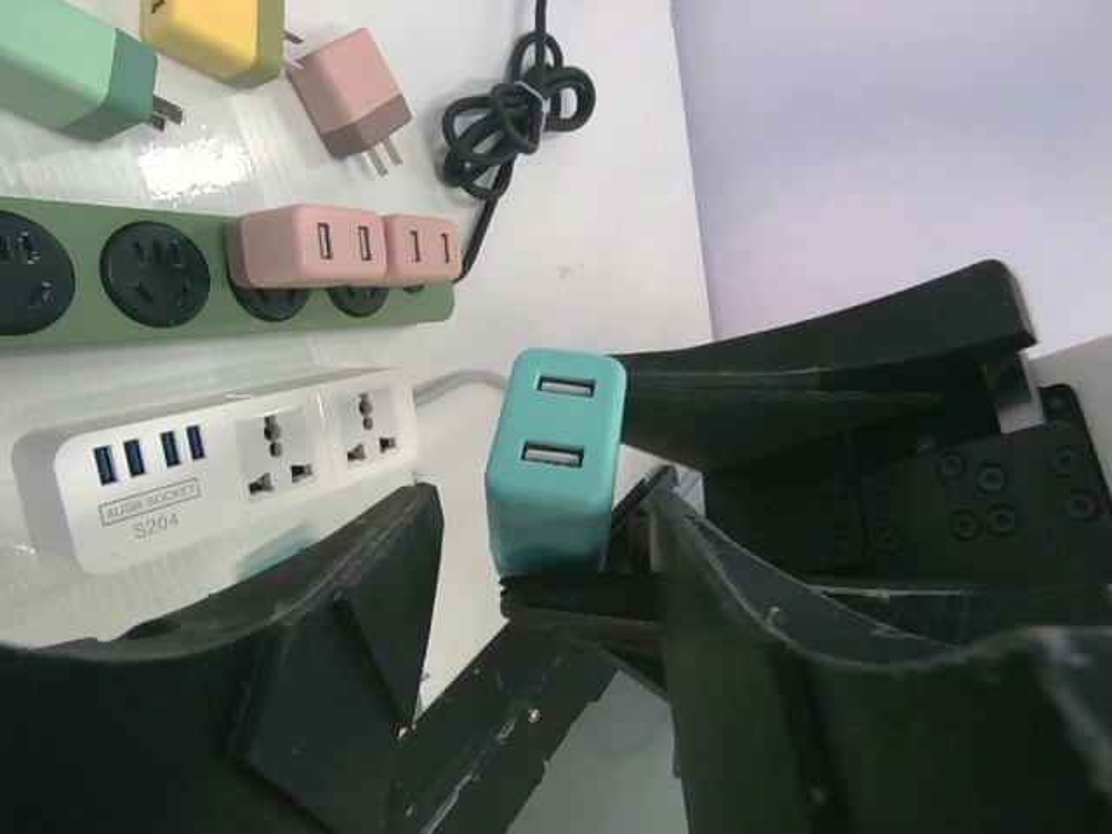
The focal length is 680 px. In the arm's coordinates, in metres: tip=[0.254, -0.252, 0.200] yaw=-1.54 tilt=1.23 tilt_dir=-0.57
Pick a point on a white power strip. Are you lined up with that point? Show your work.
White power strip: at (226, 466)
Where the gripper would land if lowered vertically: (161, 465)
Gap right in the image ≈ 0.025 m
Gap up in the image ≈ -0.002 m
Image right, in the arm's axes = (cos(yaw), sin(yaw)) = (cos(-1.54), sin(-1.54)) = (0.031, -1.000)
Image up, in the arm's axes = (-sin(yaw), cos(yaw)) = (1.000, 0.031)
Move = gap right × image right + gap up × image up = 0.025 × (0.031, -1.000) + (-0.002) × (1.000, 0.031) = (-0.001, -0.025) m
Goal = tip + move = (0.254, -0.252) + (-0.001, -0.025) = (0.253, -0.277) m
Length of the move = √((-0.001)² + (-0.025)²) = 0.025 m
Lined up (within 0.02 m)? 0.025 ≥ 0.02, so no
